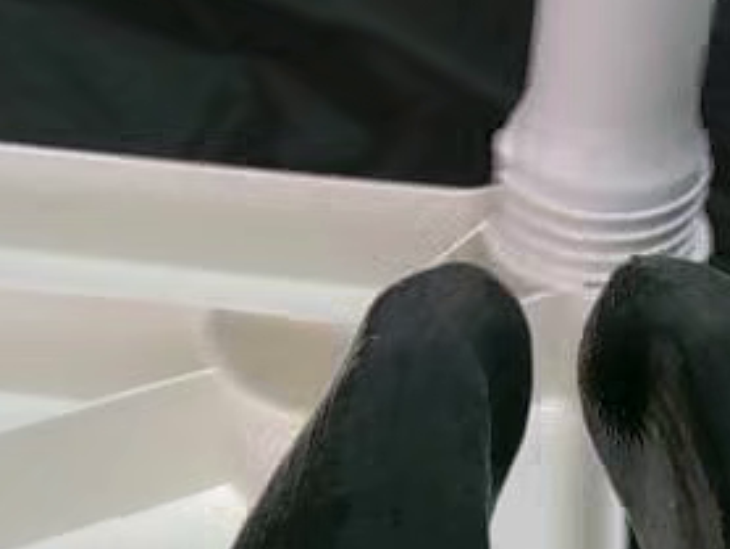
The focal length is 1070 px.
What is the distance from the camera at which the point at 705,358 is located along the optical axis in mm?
72

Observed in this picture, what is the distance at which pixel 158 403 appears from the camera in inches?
7.93

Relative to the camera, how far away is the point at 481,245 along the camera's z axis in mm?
224

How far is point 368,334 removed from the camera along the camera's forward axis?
0.275 feet

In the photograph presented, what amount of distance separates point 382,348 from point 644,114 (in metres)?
0.147

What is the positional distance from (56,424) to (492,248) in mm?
92

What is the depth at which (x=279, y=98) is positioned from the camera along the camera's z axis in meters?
0.382

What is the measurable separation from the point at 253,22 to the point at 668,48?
241 mm

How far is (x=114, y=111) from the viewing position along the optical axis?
0.375m

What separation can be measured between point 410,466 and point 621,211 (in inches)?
6.24

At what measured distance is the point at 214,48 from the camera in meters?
0.404

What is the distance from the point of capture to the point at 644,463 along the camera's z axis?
80 millimetres

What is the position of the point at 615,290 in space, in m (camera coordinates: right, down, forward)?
(0.022, 0.001, 0.092)

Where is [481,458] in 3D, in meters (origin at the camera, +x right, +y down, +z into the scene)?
(0.008, 0.012, 0.069)

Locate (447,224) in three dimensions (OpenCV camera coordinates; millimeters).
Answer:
(18, -11, 224)

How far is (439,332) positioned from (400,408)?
0.011m

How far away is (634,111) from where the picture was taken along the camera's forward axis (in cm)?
21.0
